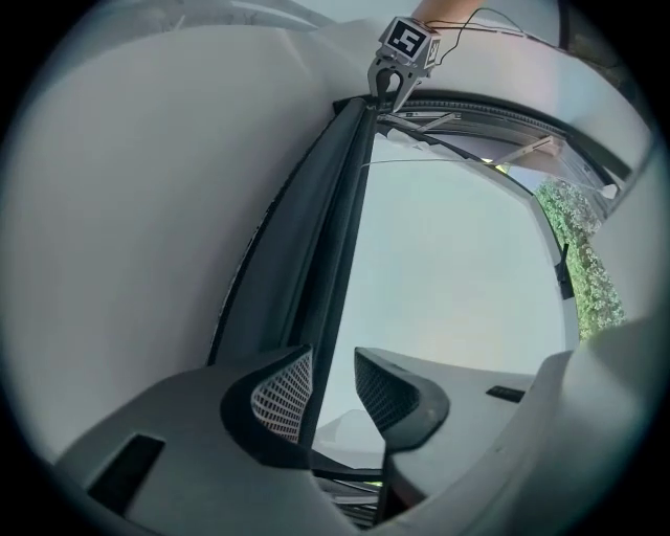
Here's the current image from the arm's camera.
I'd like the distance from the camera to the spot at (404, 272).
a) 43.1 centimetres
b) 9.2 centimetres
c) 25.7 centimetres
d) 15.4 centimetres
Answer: c
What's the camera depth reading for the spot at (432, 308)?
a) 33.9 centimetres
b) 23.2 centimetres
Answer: b
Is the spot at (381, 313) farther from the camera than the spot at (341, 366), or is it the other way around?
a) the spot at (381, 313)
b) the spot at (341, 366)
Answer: a
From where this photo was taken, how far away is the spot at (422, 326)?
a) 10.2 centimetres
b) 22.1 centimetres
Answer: b
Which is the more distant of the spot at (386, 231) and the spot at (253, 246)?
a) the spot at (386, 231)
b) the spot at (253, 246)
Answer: a
